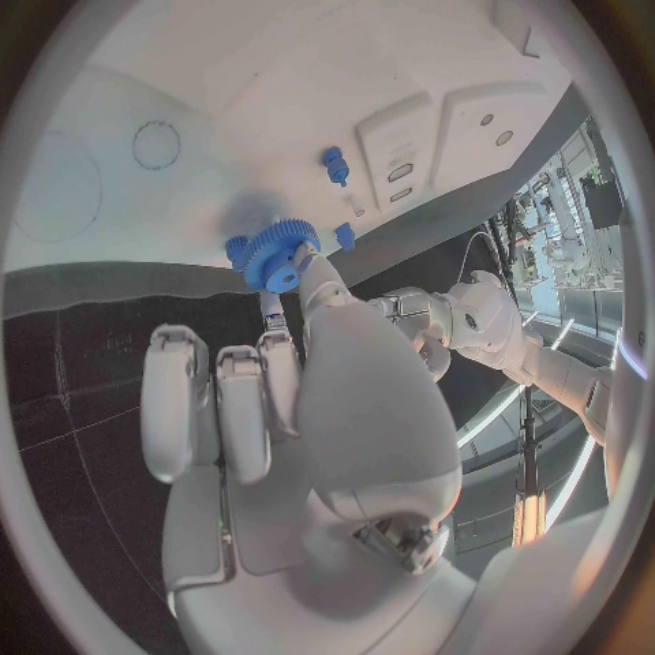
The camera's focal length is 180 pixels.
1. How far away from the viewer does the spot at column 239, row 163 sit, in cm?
8 centimeters
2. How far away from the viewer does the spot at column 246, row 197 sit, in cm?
11 centimeters
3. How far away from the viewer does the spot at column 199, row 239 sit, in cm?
13 centimeters
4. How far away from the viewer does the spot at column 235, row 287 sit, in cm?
26 centimeters
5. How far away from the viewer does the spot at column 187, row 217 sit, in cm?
10 centimeters
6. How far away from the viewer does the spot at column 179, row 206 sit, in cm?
9 centimeters
